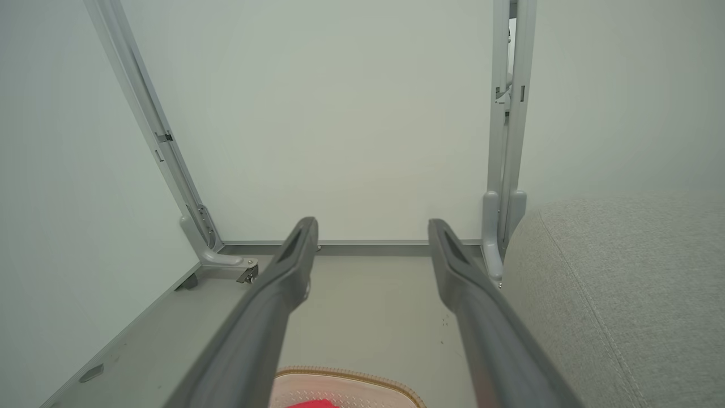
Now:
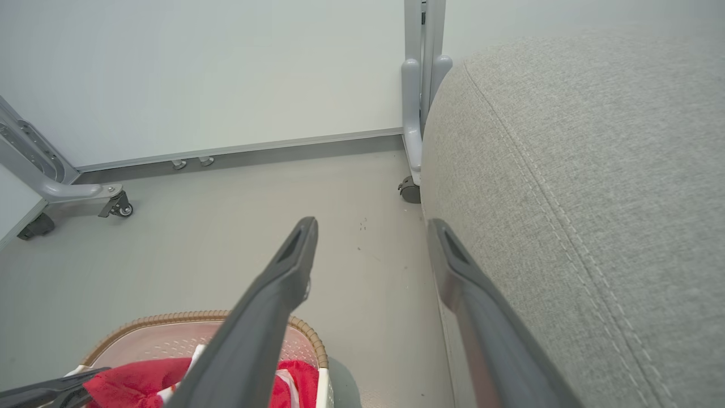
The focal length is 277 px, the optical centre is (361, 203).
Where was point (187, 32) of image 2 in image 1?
[332, 163]
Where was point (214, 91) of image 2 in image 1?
[338, 201]
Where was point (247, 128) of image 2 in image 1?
[354, 228]
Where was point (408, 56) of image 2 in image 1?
[489, 189]
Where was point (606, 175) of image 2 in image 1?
[633, 309]
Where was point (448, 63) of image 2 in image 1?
[523, 196]
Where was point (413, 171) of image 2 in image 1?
[493, 280]
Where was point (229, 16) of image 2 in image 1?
[362, 157]
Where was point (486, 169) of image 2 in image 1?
[558, 294]
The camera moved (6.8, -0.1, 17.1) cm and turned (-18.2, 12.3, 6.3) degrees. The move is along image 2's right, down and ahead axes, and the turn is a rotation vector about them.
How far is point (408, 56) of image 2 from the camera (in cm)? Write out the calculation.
In image 1: (489, 189)
Lens distortion: small
Corrected for the turn = (489, 189) rotated by (18.2, -12.3, -6.3) degrees = (422, 89)
Shift in y = 89 − 56 = 33 px
Pixels from centre = 89 − 203 = -114 px
Depth = (focal length × move down − pixels from centre × move ahead) / shift = (277 × (-0.1) − (-114) × 17.1) / 33 = (-27.7 − (-1949.4)) / 33 = 1921.7 / 33 = 58.2 cm
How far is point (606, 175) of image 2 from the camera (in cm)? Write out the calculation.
In image 1: (633, 309)
Lens distortion: too large to triangulate
Depth ≈ 15.3 cm
